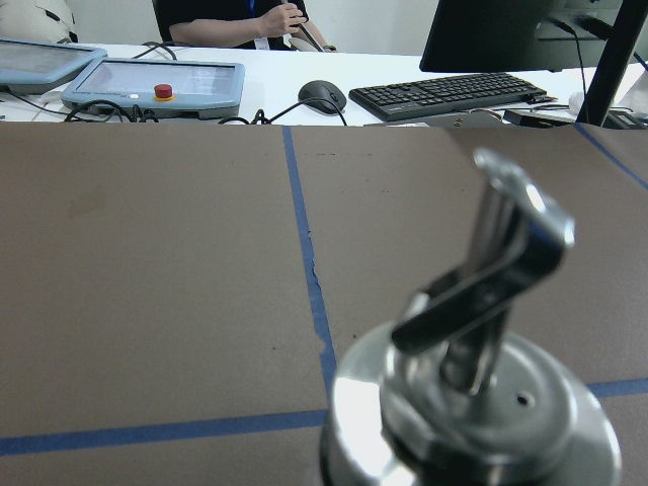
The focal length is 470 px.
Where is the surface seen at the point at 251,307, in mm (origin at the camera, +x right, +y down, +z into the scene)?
(-52, 47, 331)

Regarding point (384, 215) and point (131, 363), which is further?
point (384, 215)

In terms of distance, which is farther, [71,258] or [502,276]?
[71,258]

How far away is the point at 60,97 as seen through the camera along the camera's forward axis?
0.82 meters

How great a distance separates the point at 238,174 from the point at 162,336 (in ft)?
0.71

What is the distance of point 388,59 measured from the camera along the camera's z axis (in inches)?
46.51

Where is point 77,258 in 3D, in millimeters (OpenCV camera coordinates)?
(-188, 13, 355)

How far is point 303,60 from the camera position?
1.11 m

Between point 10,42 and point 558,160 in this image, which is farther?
point 10,42

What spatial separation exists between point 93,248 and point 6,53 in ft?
2.64

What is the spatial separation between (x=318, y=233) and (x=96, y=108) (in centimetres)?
56.3

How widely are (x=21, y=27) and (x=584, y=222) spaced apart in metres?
1.30

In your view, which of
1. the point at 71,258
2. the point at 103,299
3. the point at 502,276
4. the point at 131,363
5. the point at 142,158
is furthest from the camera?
the point at 142,158

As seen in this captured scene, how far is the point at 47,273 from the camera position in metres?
0.34

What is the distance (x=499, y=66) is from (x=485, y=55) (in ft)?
0.13

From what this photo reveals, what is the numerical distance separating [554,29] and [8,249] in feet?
2.50

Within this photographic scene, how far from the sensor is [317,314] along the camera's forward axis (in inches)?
13.04

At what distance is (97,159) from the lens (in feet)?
1.56

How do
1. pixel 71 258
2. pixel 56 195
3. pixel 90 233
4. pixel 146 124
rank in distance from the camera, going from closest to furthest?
pixel 71 258
pixel 90 233
pixel 56 195
pixel 146 124

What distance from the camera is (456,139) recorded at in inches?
23.27

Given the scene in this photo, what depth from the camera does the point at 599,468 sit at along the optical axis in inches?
6.31

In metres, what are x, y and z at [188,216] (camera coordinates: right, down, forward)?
(-0.120, -0.022, 0.411)

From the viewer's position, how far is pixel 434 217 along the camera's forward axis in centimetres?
44.4
